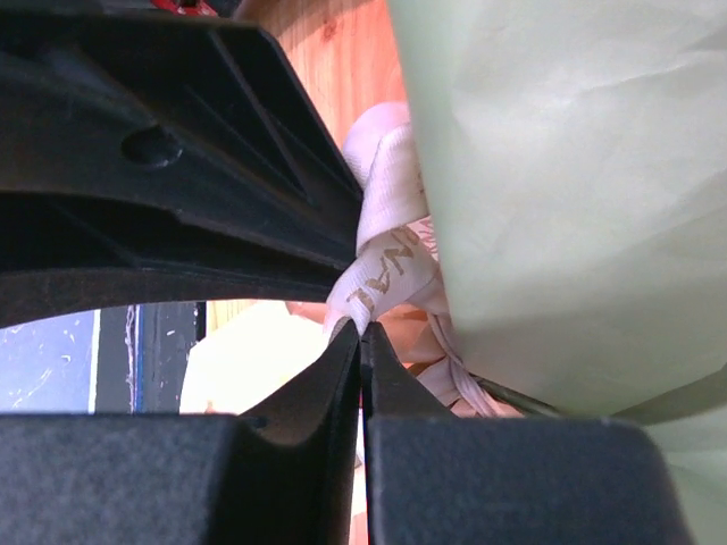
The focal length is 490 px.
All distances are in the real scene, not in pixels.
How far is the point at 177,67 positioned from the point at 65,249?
0.144 feet

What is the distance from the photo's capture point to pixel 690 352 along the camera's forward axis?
0.10 meters

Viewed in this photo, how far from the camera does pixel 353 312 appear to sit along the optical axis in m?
0.13

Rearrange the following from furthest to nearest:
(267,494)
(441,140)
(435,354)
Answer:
(435,354)
(441,140)
(267,494)

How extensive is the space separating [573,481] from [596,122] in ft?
0.20

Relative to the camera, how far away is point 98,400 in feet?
1.21

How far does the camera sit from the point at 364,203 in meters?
0.13

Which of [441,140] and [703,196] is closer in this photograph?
[703,196]

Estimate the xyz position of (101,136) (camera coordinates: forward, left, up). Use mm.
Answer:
(81, 43, 22)

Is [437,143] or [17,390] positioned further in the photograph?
[17,390]

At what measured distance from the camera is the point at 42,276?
97 millimetres

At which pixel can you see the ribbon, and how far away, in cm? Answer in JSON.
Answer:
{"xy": [384, 273], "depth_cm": 12.8}

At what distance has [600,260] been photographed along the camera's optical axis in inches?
3.35

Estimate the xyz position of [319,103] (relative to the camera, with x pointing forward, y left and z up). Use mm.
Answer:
(290, 25, 100)

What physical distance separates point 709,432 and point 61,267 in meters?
0.16

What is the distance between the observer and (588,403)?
0.398 feet

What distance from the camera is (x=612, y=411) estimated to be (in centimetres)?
12.2

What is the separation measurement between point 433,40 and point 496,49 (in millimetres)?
13
